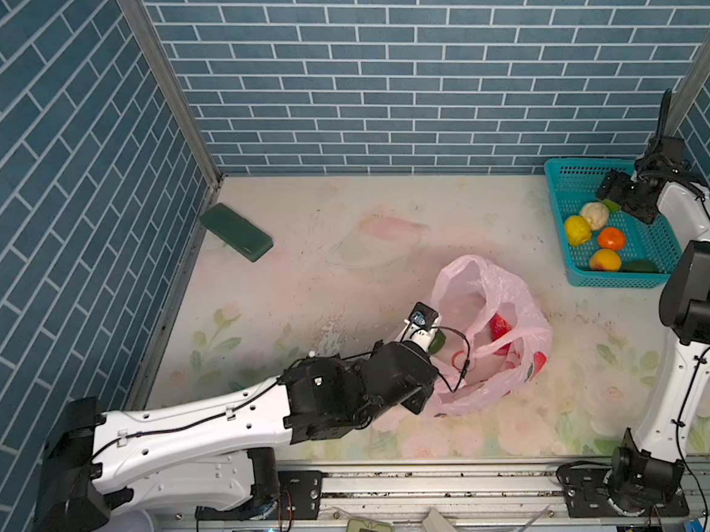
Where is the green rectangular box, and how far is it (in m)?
(233, 230), 1.110 m
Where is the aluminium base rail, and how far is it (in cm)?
(351, 490), 76.4 cm
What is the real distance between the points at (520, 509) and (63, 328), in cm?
80.5
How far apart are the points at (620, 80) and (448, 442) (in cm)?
87.7
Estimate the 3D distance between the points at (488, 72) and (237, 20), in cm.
55.5
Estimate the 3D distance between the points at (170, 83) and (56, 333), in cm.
58.0
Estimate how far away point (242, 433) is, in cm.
46.2
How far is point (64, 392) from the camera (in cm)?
73.0
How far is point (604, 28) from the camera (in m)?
0.957
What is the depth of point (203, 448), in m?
0.454
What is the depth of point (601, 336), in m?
0.952
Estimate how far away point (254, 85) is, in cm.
106.1
